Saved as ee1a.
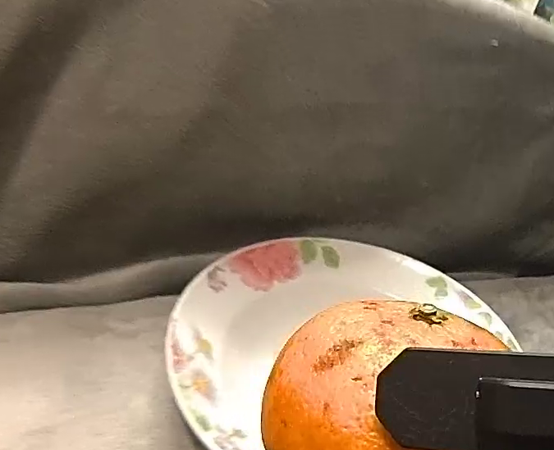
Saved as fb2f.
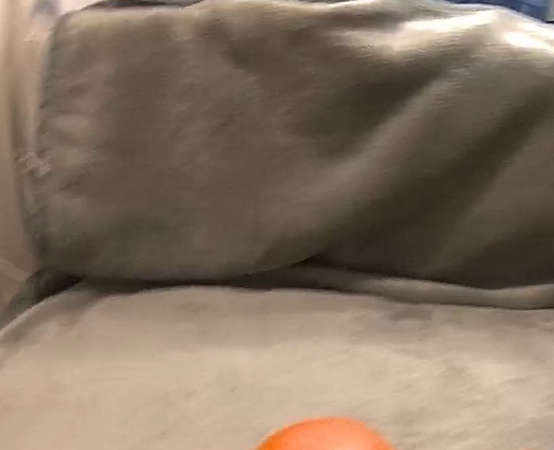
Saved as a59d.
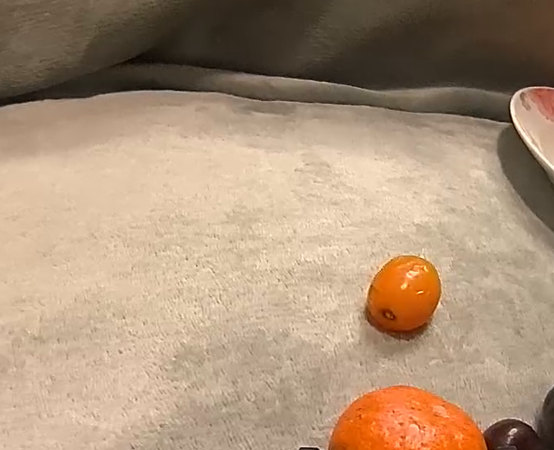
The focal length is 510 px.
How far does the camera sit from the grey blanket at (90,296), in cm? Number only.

16.5

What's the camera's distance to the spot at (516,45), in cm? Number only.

29.2

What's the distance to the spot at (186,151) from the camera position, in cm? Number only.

23.8

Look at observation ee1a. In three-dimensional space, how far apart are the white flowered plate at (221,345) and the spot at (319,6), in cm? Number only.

16.8

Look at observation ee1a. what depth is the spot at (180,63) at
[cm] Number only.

22.7

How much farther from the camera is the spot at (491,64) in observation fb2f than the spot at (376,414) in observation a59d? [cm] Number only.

18.5

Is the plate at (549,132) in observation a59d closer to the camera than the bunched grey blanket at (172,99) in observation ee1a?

no

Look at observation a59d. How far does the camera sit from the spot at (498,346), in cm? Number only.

16.1

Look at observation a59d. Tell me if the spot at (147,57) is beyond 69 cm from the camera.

no

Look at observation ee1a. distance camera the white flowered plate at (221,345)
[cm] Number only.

23.4

